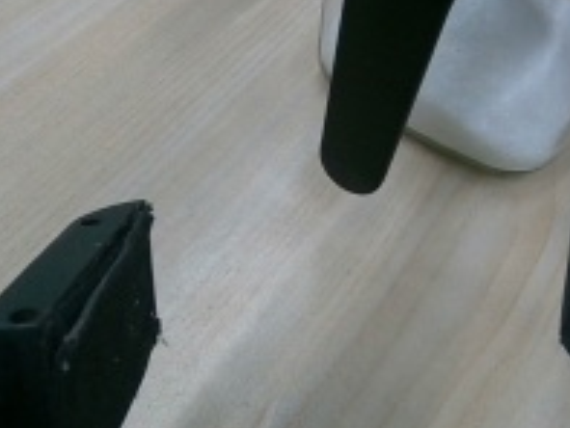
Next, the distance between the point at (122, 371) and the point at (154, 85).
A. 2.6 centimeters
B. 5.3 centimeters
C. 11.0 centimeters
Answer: C.
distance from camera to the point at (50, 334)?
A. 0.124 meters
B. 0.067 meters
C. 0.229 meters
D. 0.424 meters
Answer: B.
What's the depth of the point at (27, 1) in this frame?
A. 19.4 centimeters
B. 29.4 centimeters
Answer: A.
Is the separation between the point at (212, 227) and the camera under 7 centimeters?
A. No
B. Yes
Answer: A.
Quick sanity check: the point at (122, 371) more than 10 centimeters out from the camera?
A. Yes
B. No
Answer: B.
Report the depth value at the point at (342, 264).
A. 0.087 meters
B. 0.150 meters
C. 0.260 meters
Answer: B.
